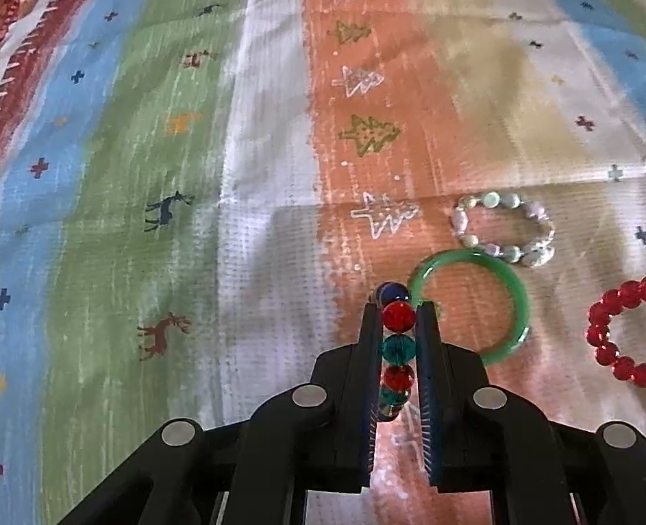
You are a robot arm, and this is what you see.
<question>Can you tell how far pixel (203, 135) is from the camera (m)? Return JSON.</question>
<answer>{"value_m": 0.291}</answer>
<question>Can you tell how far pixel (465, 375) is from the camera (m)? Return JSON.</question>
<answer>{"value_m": 0.086}</answer>
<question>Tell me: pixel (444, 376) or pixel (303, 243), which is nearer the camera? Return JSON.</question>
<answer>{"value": "pixel (444, 376)"}</answer>
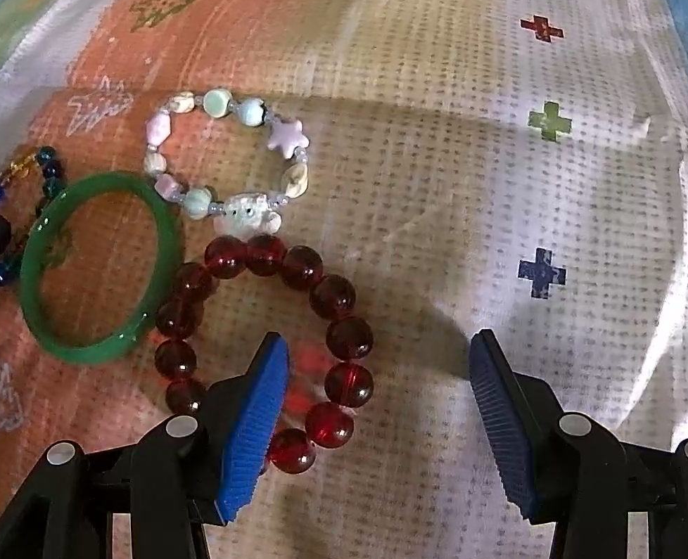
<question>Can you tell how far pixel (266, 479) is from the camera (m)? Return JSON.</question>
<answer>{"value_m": 0.117}</answer>
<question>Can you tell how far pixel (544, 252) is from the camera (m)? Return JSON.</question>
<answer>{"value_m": 0.124}</answer>
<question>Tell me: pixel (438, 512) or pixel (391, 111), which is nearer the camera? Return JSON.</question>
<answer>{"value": "pixel (438, 512)"}</answer>
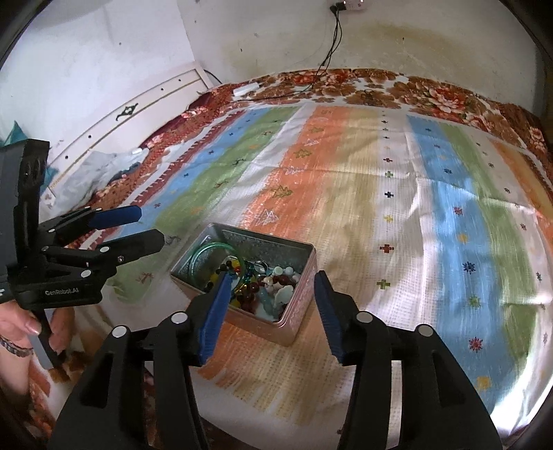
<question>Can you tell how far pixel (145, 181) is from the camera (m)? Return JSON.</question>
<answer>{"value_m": 0.543}</answer>
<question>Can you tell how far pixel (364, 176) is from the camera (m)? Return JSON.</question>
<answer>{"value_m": 0.362}</answer>
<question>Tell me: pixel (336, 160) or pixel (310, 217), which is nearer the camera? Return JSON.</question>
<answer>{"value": "pixel (310, 217)"}</answer>
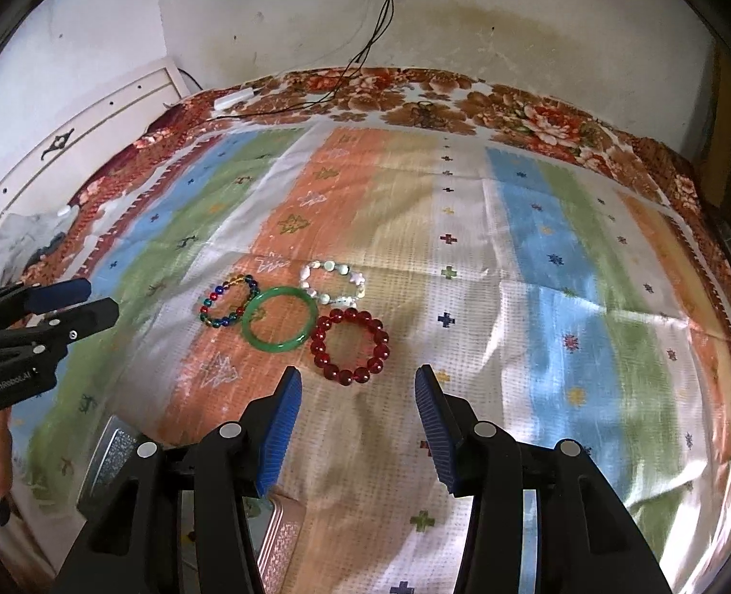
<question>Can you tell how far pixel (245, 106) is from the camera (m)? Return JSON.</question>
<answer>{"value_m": 0.713}</answer>
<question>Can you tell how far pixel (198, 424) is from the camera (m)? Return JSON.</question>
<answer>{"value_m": 0.201}</answer>
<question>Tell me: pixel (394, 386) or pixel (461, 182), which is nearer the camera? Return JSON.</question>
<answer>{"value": "pixel (394, 386)"}</answer>
